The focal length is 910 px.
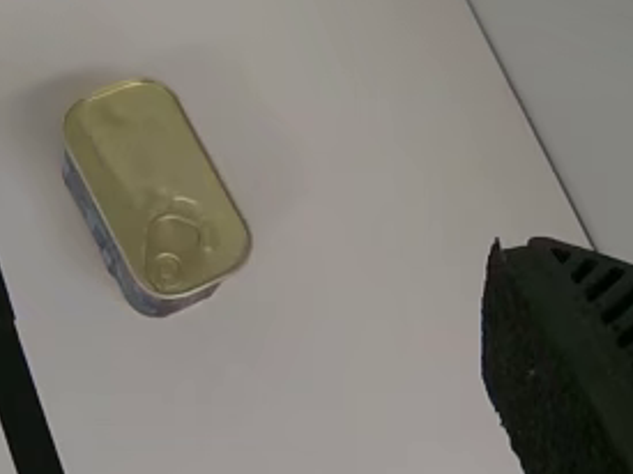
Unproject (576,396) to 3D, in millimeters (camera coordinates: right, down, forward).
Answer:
(24, 15, 88)

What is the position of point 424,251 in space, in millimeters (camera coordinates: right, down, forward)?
(55, 7, 474)

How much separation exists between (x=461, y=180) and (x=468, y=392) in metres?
0.115

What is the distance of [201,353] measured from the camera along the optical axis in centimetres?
41.9

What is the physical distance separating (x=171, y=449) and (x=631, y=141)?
27.5cm

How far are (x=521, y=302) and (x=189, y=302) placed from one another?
316 millimetres

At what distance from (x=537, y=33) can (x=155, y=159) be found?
0.772 feet

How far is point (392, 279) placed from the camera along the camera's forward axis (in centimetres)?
46.3

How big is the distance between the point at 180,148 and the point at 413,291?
0.143 m

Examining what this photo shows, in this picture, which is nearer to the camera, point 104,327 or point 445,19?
point 104,327

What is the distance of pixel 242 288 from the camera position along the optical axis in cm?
43.6

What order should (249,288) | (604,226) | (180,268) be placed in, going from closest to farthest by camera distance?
1. (180,268)
2. (249,288)
3. (604,226)

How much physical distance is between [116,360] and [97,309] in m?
0.025

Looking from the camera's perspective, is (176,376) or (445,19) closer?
(176,376)

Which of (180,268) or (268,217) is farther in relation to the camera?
(268,217)

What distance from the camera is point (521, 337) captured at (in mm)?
104

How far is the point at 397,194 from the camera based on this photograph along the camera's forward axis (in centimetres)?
48.1

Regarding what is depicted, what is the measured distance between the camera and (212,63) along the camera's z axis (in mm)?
474

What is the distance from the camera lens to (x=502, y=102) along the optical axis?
524mm

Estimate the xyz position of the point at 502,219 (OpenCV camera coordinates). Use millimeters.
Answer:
(99, -10, 496)

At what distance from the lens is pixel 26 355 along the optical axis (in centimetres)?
39.3

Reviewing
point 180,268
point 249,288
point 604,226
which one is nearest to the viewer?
point 180,268

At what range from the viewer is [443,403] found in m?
0.447
